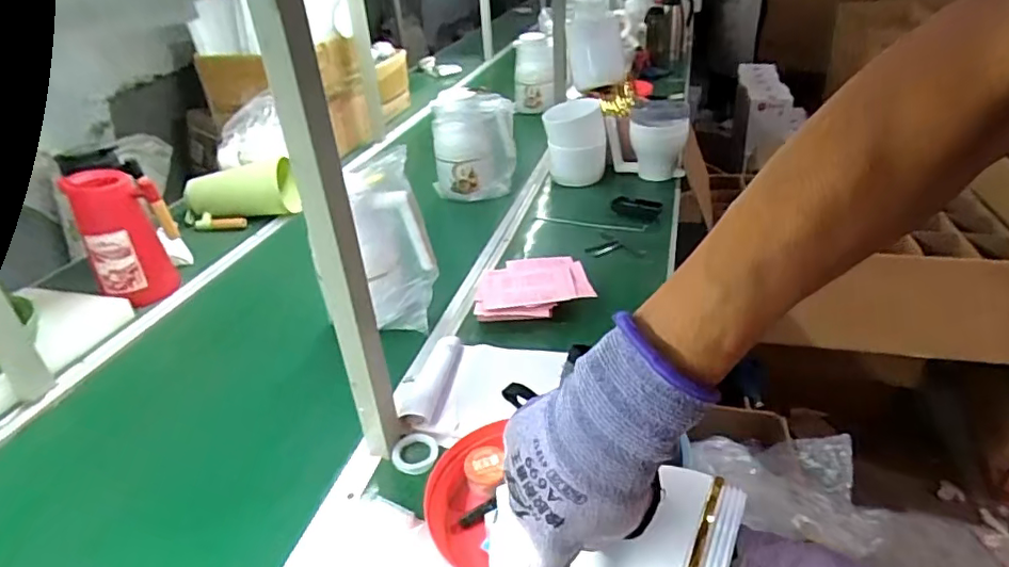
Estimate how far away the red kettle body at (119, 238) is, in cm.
113.8
